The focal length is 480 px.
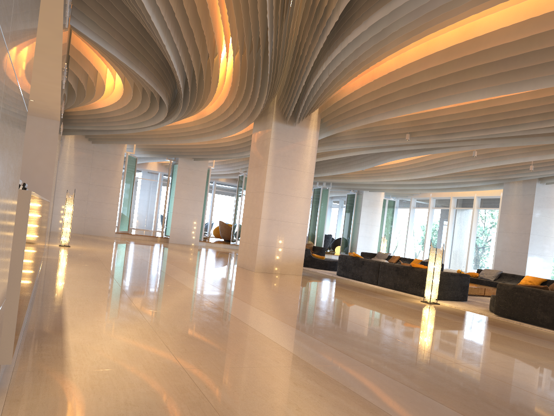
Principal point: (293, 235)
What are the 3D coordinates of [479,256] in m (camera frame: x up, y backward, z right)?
(-0.88, -20.31, 7.85)

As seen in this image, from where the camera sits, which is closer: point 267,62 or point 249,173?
point 267,62

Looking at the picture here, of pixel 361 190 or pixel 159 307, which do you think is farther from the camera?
pixel 361 190

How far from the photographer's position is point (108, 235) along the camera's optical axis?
62.2 ft

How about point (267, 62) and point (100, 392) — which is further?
point (267, 62)

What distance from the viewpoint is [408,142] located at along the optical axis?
11728 mm

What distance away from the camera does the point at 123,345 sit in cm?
362

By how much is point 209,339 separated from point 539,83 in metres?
6.03

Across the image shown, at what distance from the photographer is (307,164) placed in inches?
456

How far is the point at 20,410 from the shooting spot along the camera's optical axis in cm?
229

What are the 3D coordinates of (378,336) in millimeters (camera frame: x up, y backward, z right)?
(-1086, -5172, 914)

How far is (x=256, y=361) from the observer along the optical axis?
3.64 metres

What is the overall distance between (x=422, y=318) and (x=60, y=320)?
4.75 m

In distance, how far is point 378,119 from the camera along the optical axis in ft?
32.4

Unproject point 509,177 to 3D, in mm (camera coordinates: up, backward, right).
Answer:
(1809, -14895, 6715)

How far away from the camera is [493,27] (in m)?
6.25

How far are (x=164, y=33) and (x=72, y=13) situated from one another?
1214 millimetres

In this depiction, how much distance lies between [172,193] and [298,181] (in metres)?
10.1

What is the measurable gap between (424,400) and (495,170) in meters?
13.6

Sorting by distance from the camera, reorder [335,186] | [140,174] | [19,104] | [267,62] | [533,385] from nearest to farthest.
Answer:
[19,104] → [533,385] → [267,62] → [335,186] → [140,174]

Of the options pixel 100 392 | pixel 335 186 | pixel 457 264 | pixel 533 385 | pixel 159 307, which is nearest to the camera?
pixel 100 392

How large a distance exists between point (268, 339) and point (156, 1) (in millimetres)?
4287

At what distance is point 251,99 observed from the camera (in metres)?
11.0
